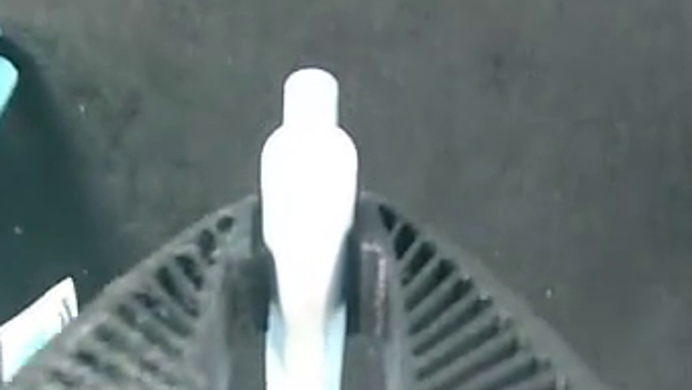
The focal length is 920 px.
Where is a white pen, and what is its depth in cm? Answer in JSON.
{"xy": [311, 156], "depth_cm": 12.3}
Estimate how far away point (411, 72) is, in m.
0.281
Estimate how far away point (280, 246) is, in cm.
12.8
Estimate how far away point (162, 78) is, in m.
0.290
